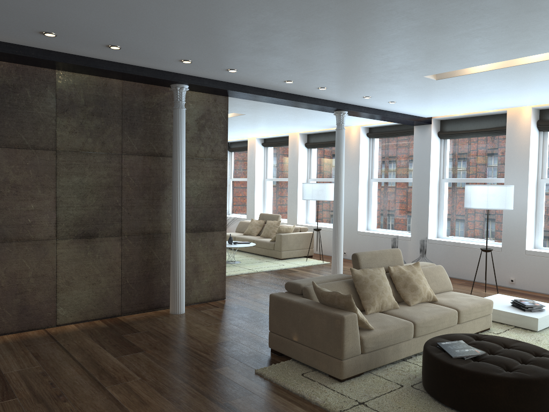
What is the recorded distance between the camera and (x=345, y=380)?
158 inches

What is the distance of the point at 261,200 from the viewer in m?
13.8

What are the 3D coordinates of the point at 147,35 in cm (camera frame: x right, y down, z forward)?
(-115, -155, 431)

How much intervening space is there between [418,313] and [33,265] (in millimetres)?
4163

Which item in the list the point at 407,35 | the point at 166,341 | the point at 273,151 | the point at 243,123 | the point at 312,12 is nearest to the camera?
the point at 312,12

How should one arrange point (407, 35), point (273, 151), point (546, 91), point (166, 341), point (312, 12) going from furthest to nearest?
point (273, 151) > point (546, 91) > point (166, 341) > point (407, 35) > point (312, 12)

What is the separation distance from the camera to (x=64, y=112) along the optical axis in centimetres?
538

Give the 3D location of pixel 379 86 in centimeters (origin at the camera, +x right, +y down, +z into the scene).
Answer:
(139, -159, 629)

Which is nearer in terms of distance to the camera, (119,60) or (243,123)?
(119,60)

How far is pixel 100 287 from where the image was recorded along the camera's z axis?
18.8ft

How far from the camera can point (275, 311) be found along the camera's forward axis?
4.62m

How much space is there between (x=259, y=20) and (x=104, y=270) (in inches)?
139

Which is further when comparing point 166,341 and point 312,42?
point 166,341

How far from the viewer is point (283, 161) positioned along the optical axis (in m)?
13.2

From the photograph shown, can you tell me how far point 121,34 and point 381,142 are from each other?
7305 mm

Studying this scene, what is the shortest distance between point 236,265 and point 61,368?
559 cm

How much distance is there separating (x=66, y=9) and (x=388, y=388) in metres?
3.96

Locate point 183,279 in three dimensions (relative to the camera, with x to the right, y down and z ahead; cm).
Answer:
(-116, 94, 608)

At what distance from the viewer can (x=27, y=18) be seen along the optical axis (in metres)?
3.93

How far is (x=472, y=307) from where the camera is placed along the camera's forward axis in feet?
17.2

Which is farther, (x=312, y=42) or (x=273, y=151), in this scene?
(x=273, y=151)

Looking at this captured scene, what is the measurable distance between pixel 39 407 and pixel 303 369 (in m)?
2.13

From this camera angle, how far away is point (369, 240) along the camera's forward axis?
34.1ft
